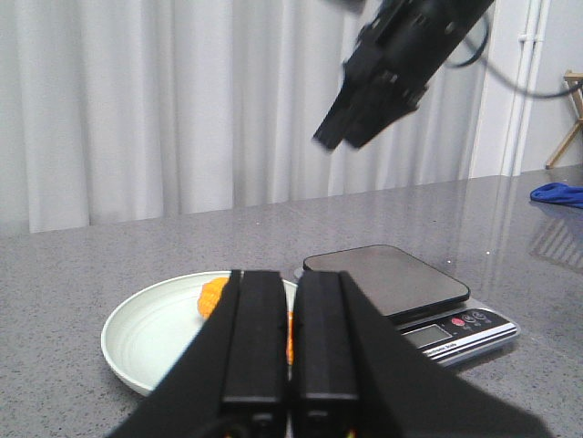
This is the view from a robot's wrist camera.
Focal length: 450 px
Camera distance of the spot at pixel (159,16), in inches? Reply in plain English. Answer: The camera is separated from the spot at pixel (159,16) by 26.9 in.
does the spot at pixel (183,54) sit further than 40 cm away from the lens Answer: Yes.
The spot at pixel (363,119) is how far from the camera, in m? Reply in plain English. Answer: In camera coordinates, the spot at pixel (363,119) has a depth of 0.373 m.
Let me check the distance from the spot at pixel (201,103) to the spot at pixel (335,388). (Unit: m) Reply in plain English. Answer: The spot at pixel (335,388) lies at a distance from the spot at pixel (201,103) of about 0.703 m.
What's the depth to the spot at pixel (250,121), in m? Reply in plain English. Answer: The spot at pixel (250,121) appears at a camera distance of 0.794 m.
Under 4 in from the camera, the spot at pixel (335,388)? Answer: Yes.
